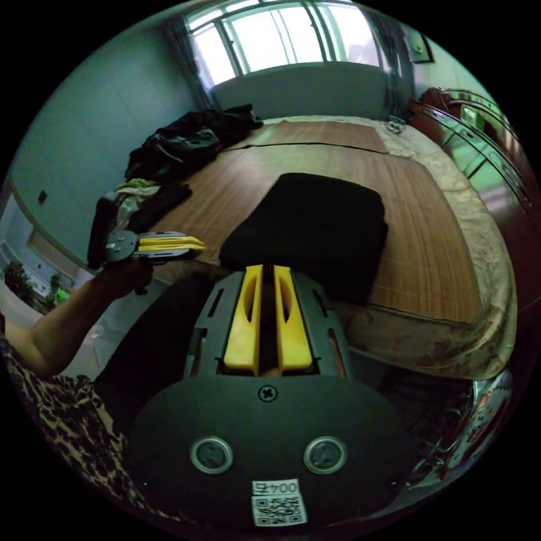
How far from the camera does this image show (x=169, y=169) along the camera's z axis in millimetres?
674

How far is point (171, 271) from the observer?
0.43 m

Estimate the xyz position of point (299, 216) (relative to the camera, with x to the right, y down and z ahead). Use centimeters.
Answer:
(6.3, -11.8, 30.6)

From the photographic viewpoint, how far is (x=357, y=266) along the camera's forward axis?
0.22 m

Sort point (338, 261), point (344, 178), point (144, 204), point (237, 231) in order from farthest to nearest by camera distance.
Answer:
1. point (144, 204)
2. point (344, 178)
3. point (237, 231)
4. point (338, 261)

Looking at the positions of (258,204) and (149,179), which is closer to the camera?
(258,204)

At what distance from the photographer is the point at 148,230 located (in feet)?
1.72

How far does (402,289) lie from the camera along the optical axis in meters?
0.22

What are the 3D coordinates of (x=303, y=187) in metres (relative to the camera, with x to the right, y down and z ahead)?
(0.082, -0.204, 0.334)

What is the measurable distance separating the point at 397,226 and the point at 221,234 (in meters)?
0.44

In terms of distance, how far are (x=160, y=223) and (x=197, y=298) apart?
1.371 ft

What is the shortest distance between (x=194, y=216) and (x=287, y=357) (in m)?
0.52

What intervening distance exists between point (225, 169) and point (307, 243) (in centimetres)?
60.1

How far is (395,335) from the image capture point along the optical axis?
0.22 metres

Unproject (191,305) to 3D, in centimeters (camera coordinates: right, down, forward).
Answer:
(-16.2, 6.6, 30.1)

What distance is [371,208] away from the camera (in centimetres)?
25.6

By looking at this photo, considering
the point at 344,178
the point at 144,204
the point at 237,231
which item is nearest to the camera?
the point at 237,231

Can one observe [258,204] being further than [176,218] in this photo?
No

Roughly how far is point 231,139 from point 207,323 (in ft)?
3.75

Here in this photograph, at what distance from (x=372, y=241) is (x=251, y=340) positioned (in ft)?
0.85

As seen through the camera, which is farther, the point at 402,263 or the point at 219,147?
the point at 219,147

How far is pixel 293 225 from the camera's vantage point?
0.30m

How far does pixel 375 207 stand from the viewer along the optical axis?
25.4cm
